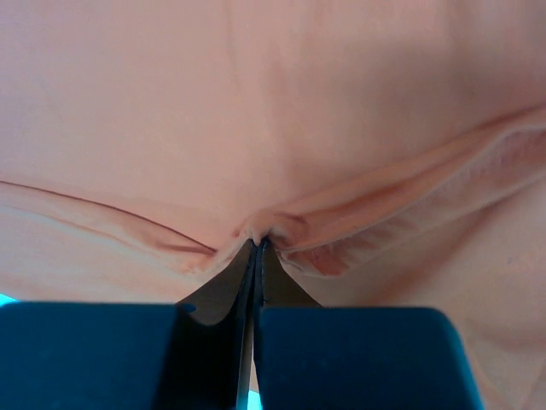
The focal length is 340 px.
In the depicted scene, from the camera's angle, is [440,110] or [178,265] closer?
[440,110]

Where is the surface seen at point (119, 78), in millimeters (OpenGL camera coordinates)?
(-79, 67, -169)

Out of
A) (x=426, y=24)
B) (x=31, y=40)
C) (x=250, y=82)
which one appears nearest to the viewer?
(x=426, y=24)

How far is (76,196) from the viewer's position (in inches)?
8.64

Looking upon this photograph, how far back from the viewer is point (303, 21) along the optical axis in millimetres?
131

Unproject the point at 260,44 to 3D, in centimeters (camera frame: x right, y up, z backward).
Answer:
(-0.5, 6.9, -14.0)

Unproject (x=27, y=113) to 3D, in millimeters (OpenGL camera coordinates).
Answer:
(-149, 59, -201)

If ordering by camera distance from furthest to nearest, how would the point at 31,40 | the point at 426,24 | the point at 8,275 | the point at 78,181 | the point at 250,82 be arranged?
1. the point at 8,275
2. the point at 78,181
3. the point at 31,40
4. the point at 250,82
5. the point at 426,24

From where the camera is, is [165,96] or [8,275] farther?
[8,275]

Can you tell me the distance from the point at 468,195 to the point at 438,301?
2.32 inches

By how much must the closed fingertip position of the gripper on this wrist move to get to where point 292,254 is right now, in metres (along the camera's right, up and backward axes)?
(0.016, -0.006, -0.020)

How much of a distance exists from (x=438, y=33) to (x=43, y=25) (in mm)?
188

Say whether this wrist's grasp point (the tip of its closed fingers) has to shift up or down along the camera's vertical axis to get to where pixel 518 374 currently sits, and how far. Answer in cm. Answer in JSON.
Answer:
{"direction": "down", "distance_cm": 6.6}

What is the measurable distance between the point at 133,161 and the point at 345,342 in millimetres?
185

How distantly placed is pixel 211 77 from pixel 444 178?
0.361 ft

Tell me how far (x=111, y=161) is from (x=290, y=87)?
117mm

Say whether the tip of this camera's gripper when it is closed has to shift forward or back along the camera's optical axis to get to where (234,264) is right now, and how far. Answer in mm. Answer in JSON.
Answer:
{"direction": "back", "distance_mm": 39}

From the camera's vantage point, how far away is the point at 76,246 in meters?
0.242

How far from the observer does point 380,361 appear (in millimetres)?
31

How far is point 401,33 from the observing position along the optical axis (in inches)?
4.80

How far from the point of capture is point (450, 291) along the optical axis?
158 millimetres

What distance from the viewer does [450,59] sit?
0.120 metres

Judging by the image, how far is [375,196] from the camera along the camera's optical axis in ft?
0.485

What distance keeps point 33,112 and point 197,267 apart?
13.6 cm

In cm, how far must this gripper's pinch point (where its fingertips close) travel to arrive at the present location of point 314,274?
4.0

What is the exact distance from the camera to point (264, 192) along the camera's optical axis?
0.170m

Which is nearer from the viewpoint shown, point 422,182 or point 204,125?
point 422,182
